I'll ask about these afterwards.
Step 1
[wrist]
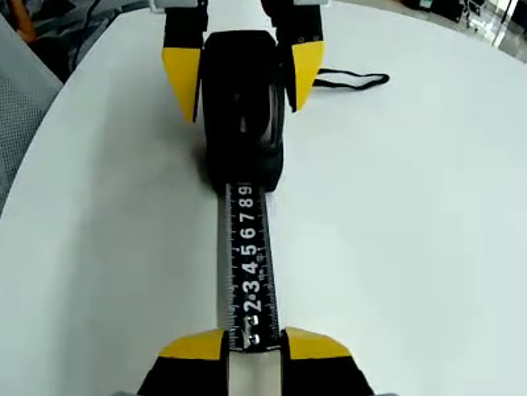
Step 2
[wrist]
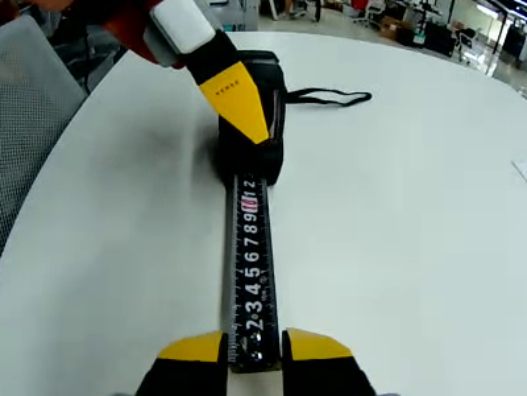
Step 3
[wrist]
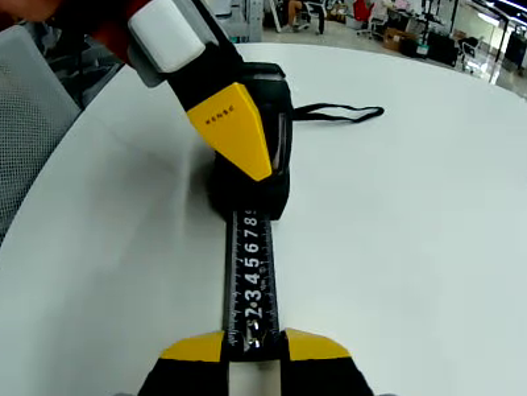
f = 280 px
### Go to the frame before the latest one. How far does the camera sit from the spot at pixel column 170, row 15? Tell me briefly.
Roughly 115 mm from the viewpoint.

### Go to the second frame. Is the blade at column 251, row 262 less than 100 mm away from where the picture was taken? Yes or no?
No

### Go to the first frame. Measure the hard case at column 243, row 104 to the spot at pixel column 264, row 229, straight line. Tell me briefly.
68 mm

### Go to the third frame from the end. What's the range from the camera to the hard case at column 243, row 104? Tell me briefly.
Roughly 143 mm from the viewpoint.

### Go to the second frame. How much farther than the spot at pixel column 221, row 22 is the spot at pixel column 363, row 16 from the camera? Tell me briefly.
2979 mm more distance.

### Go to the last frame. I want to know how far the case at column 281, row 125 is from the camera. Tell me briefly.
Somewhere near 157 mm.

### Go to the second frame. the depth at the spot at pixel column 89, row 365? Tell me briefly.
Roughly 111 mm from the viewpoint.

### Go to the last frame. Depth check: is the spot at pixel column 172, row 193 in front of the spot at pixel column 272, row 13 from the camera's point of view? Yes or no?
Yes

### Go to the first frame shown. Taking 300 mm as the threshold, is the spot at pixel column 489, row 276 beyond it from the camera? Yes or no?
No

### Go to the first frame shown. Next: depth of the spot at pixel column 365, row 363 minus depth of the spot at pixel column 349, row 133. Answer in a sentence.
That's about -98 mm.

